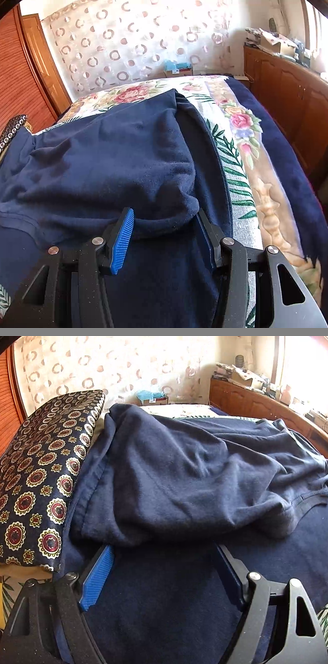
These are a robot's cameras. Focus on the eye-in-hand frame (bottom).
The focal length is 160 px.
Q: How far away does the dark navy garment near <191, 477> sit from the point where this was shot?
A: 5.3 inches, roughly.
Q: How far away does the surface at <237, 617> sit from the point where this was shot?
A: 3.0 inches, roughly.
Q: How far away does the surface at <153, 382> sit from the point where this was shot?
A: 57.0 inches, roughly.
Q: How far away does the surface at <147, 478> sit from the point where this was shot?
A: 5.0 inches, roughly.
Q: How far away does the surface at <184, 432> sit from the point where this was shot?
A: 6.9 inches, roughly.
